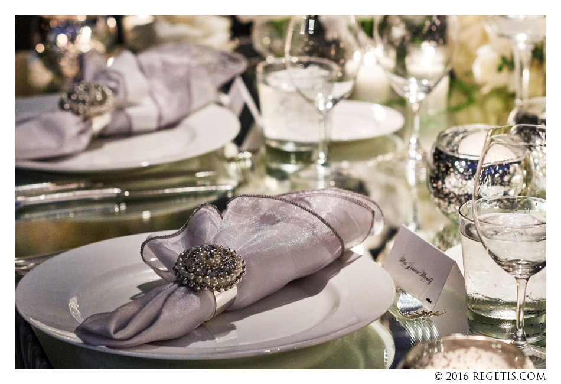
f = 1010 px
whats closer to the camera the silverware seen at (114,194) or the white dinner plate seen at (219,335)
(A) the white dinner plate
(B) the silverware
A
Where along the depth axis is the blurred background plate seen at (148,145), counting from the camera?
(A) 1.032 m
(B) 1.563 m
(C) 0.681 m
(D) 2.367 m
A
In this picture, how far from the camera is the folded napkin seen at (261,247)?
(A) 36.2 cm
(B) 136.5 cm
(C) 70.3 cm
C
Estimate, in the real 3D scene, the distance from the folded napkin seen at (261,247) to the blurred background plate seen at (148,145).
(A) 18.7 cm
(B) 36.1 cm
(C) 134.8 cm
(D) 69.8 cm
B
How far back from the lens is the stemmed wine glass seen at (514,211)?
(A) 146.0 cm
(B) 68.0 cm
B
